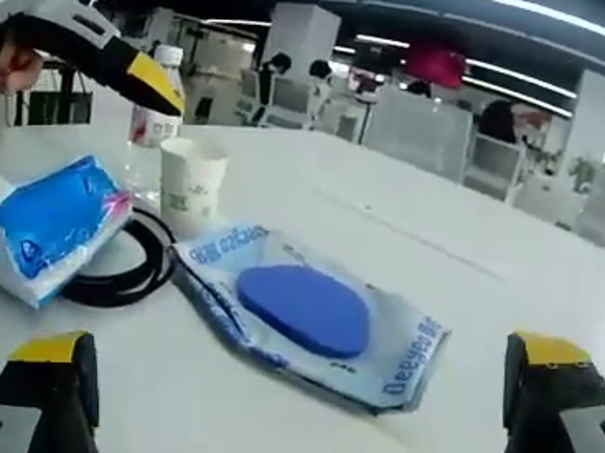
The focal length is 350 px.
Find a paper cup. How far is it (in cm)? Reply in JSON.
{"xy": [193, 162], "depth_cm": 30.9}
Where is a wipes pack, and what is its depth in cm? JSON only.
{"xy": [286, 305], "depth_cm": 24.6}
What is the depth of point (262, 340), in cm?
21.4
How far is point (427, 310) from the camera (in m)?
0.309
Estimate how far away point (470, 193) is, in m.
0.916
